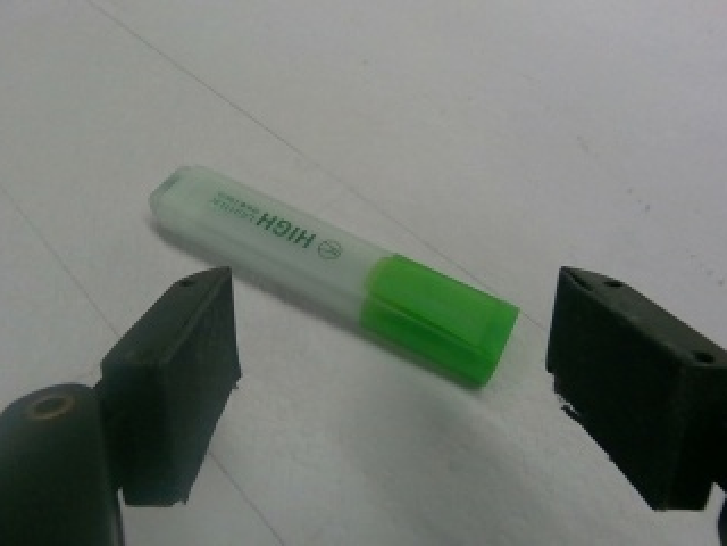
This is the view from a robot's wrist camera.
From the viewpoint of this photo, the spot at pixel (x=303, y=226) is 15.1 centimeters away.
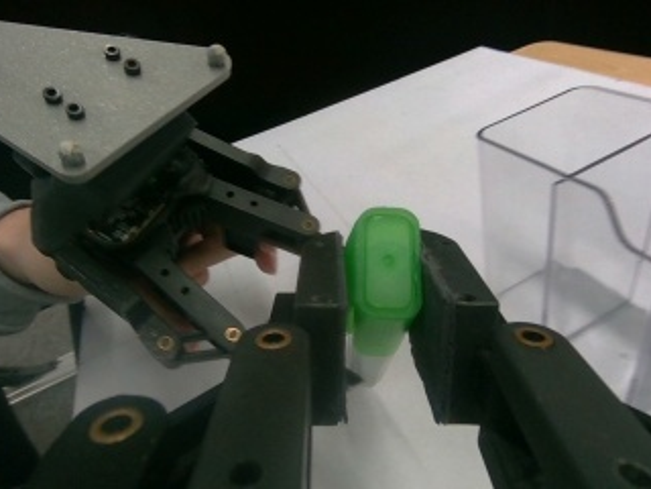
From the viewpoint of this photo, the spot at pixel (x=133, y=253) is 16.0 centimeters away.
